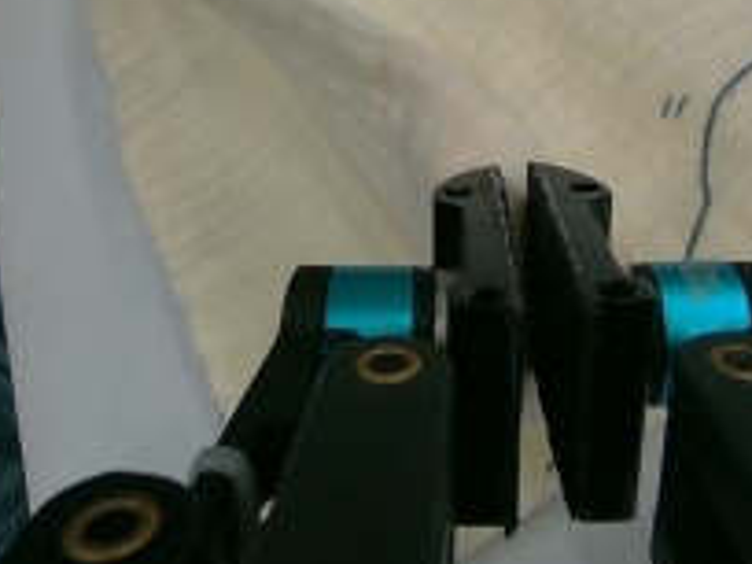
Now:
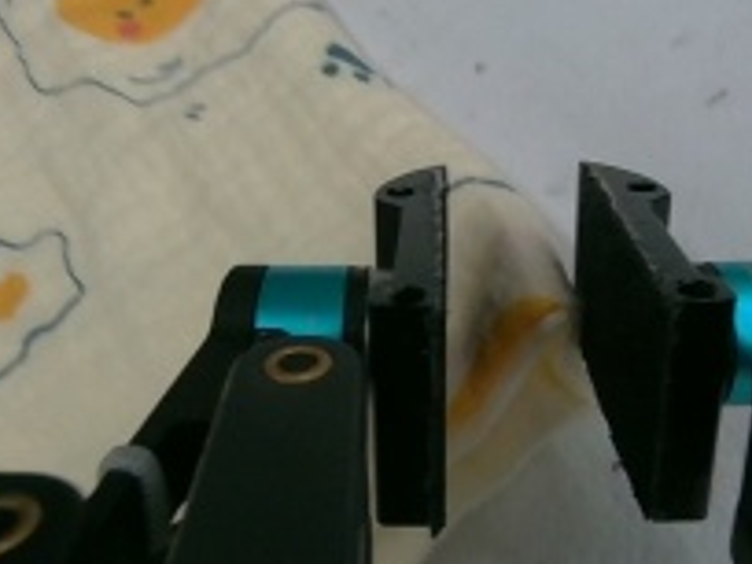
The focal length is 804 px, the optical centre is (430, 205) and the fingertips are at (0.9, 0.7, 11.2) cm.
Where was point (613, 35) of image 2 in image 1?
out of view
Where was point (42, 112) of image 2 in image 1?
out of view
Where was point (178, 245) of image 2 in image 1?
[558, 71]
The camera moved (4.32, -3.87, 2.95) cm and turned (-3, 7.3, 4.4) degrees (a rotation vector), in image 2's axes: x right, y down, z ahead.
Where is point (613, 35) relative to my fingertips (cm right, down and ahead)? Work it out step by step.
Same point in image 1: out of view, so can't triangulate
Depth by eye ≈ 15.3 cm
Right of the camera = (x − centre x) × depth / focal length = (613 − 430) × 15.3 / 804 = 3.5 cm
Down from the camera = (y − centre y) × depth / focal length = (35 − 205) × 15.3 / 804 = -3.2 cm
Offset = (right, down, depth) − fingertips = (3.5, -3.2, 15.3) − (0.9, 0.7, 11.2) = (2.6, -3.9, 4.1) cm
Would the fingertips close on that exact spot? no
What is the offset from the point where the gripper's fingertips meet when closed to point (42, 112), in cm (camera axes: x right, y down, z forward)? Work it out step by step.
Same point in image 1: out of view, so can't triangulate
Depth by eye ≈ 17.9 cm
Right of the camera = (x − centre x) × depth / focal length = (42 − 430) × 17.9 / 804 = -8.6 cm
Down from the camera = (y − centre y) × depth / focal length = (112 − 205) × 17.9 / 804 = -2.1 cm
Offset = (right, down, depth) − fingertips = (-8.6, -2.1, 17.9) − (0.9, 0.7, 11.2) = (-9.5, -2.8, 6.7) cm
Would the fingertips close on that exact spot? no
